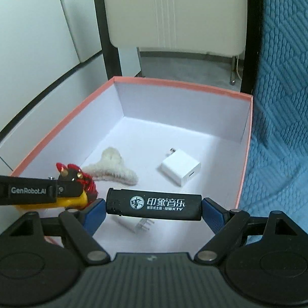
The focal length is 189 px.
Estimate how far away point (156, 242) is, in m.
0.26
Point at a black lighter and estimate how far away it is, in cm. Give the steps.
Location: (153, 204)
Edge pixels: (153, 219), (155, 192)
Apparent size = sqrt((155 - 153)^2 + (219 - 192)^2) = 27 px
True size ≈ 2.1 cm
Distance from the camera = focal length * true size / apparent size = 189 * 2.1 / 27 = 14.7 cm
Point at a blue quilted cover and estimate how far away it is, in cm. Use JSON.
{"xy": [302, 127], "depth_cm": 29.0}
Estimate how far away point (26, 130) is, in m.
0.40
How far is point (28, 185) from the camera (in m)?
0.11
